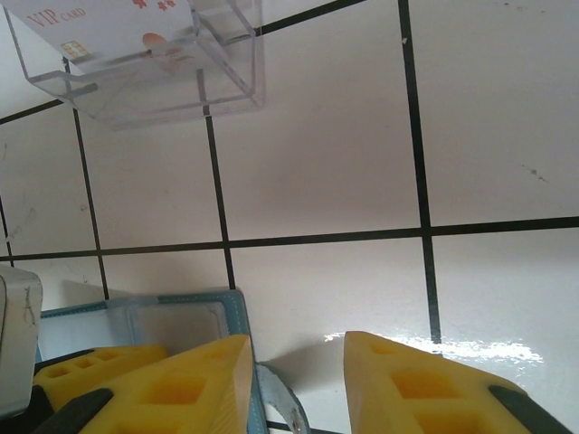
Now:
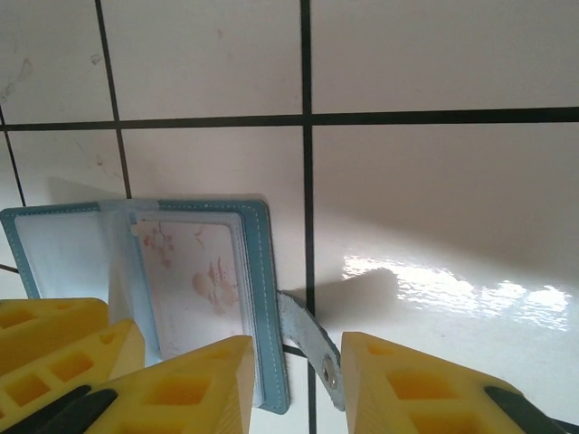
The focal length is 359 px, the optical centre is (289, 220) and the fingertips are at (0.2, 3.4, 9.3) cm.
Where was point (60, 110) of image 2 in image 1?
[56, 243]
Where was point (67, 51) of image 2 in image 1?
[63, 202]
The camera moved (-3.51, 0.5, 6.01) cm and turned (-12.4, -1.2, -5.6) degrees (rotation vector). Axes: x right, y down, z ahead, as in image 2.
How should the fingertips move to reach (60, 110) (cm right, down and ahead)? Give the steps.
Match in image 1: (56, 243)
Lens distortion: small, but the parallax is too slight for a reliable depth
Estimated depth ≈ 18.8 cm
Right of the camera ≈ -12.2 cm
Down from the camera ≈ -5.9 cm
Offset = (right, down, depth) - fingertips = (-12.2, -5.9, 18.8) - (0.2, 3.4, 9.3) = (-12.4, -9.3, 9.5) cm
Between the fingers? no
